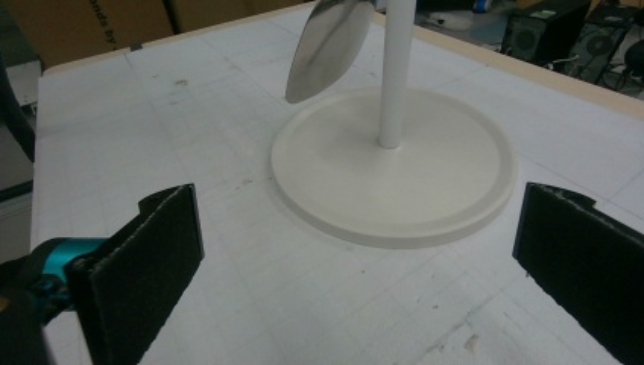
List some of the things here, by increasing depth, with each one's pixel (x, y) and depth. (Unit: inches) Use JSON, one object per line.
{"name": "metal spoon", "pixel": [334, 32], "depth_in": 8.7}
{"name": "white round-base stand", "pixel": [397, 166], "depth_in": 10.5}
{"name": "cardboard box", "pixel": [59, 31], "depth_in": 67.9}

